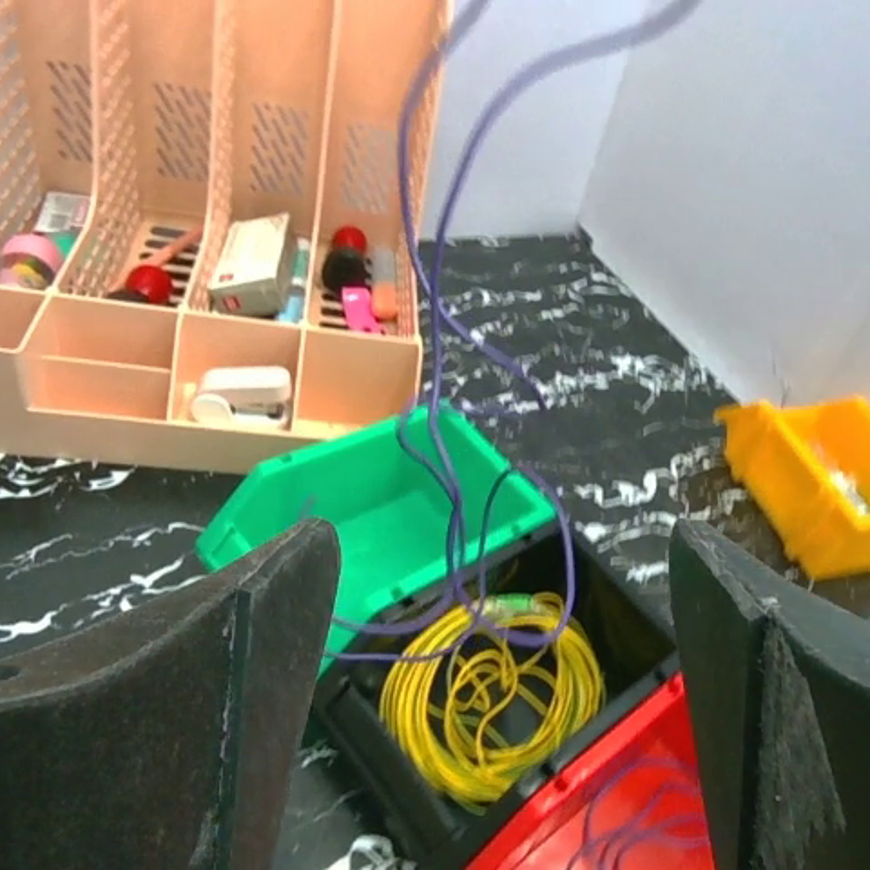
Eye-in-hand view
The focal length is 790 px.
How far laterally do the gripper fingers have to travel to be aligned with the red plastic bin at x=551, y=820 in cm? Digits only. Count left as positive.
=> -1.4
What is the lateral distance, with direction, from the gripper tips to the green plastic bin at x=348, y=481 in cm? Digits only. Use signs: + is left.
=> 11.4
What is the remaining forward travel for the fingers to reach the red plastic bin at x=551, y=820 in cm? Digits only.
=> 2.1
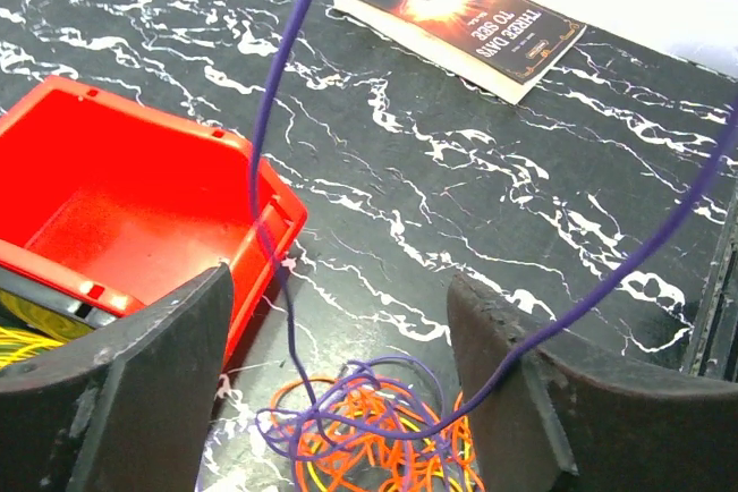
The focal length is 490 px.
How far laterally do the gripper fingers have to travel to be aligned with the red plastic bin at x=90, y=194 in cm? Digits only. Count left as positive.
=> 17.9
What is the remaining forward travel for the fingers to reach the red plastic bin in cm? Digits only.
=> 15.7
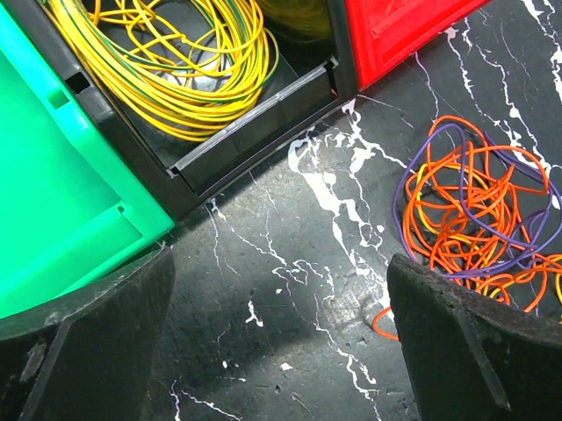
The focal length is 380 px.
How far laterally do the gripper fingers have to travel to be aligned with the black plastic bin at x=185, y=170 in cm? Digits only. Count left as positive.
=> 4.3
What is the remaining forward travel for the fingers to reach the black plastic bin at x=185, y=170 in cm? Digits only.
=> 4.7
